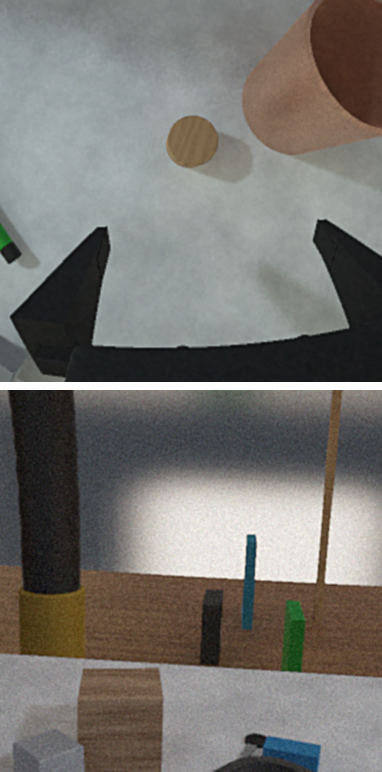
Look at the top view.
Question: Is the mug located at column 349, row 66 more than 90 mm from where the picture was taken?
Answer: Yes.

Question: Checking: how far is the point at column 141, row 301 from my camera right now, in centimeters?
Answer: 23.2

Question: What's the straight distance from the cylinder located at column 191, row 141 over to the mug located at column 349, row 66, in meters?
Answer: 0.129

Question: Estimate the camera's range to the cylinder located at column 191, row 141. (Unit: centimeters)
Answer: 20.9

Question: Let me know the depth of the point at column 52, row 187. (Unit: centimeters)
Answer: 22.3

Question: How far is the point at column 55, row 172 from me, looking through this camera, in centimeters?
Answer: 22.3

